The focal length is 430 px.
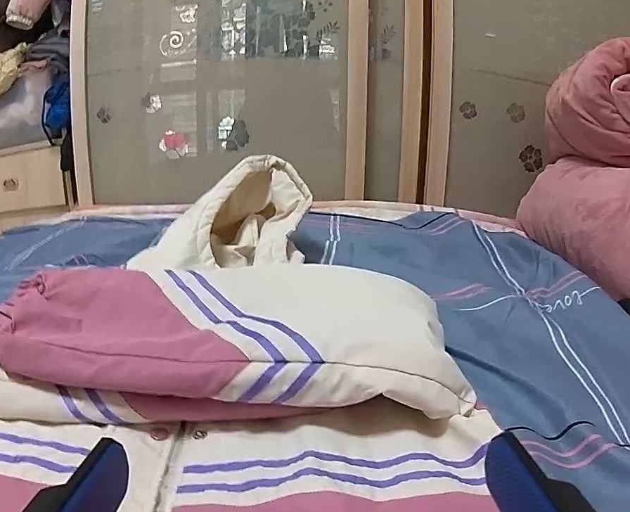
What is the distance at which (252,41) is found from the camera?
3.371 ft

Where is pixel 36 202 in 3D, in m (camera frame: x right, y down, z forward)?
(-0.908, -0.206, 1.207)

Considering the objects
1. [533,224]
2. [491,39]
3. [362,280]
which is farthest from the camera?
[491,39]

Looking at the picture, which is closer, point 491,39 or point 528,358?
point 528,358

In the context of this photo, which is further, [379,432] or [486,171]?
[486,171]

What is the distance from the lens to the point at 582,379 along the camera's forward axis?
1.260 ft

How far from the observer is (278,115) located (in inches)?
43.00

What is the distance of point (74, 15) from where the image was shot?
0.964 metres

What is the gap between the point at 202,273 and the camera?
0.429 meters

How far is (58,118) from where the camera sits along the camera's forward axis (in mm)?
1083

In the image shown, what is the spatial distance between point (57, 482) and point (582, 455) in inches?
15.31

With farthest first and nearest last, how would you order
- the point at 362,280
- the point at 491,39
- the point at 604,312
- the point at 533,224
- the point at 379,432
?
the point at 491,39, the point at 533,224, the point at 604,312, the point at 362,280, the point at 379,432

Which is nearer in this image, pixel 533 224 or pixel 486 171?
pixel 533 224

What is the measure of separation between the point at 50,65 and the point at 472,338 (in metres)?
1.369

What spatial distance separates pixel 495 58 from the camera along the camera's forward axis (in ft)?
3.369

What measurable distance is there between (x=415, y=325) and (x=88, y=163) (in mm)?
1117

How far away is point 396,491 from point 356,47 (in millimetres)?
1050

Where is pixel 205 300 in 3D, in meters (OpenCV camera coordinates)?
(-0.100, 0.040, 0.387)

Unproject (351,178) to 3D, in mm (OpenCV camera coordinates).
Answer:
(95, -207, 1135)

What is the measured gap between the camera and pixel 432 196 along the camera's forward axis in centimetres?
115.7

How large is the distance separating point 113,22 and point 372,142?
802mm

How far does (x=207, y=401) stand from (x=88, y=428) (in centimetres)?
10.2

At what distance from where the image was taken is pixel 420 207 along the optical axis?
3.529 ft
